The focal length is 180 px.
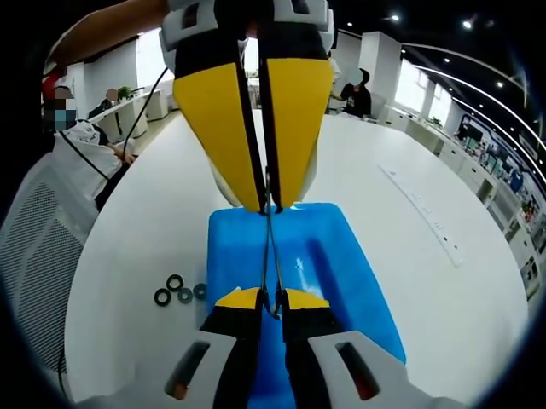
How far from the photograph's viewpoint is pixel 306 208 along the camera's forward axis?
0.169 meters

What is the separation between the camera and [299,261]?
0.180 meters

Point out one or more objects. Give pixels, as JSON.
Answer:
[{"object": "thin tweezers", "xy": [269, 247]}]

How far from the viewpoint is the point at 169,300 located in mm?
134

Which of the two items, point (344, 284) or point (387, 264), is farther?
point (387, 264)

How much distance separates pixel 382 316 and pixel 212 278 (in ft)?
0.410

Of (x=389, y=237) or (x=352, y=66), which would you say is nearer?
(x=389, y=237)

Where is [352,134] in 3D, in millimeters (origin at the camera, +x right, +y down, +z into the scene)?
(266, -252, 533)

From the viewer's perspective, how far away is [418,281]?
0.160m

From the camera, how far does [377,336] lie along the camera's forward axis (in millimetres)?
93

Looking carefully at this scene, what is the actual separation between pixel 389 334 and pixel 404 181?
0.368 meters

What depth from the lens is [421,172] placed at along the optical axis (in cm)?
39.8

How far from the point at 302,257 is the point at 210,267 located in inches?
3.96

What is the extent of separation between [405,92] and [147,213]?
5.329 metres

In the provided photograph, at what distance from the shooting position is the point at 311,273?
0.170 metres

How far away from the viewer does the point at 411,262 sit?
0.599 ft

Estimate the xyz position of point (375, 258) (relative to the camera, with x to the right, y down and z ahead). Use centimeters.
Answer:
(12.3, 6.1, 18.8)

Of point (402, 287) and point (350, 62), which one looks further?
point (350, 62)
